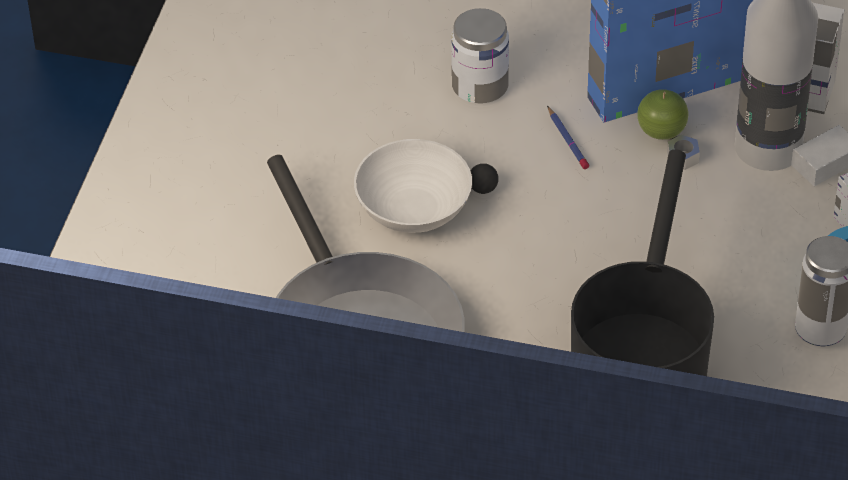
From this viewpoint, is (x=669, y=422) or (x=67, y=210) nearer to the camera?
(x=669, y=422)

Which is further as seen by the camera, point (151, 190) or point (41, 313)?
point (151, 190)

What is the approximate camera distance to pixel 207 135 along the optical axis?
3.744 metres

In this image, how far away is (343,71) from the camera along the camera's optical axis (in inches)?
150.40

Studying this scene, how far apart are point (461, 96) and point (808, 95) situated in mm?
461

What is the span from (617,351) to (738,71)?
0.500 meters

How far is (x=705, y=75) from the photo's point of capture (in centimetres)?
376.0

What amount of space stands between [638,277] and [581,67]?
444mm

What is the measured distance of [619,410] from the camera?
303.3 centimetres

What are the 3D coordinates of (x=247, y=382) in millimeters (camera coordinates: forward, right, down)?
(3159, -195, 157)

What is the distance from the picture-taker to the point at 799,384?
11.312 feet

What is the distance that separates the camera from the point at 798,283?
11.667ft

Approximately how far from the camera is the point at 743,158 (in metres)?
3.694

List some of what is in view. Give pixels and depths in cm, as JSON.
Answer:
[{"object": "bowl", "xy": [413, 185], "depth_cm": 367.1}, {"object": "jar", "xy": [823, 292], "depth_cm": 340.8}]

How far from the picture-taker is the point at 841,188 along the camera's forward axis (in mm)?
3579

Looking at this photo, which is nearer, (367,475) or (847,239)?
(367,475)

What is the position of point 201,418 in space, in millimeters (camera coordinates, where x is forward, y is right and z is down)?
(3229, -251, 201)

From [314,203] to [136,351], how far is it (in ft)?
1.805
